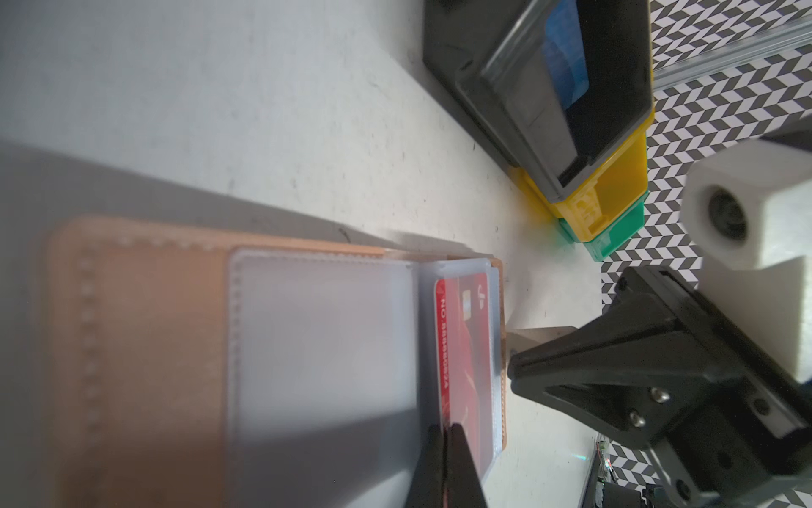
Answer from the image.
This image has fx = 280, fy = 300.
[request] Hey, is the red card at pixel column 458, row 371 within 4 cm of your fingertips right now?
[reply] Yes.
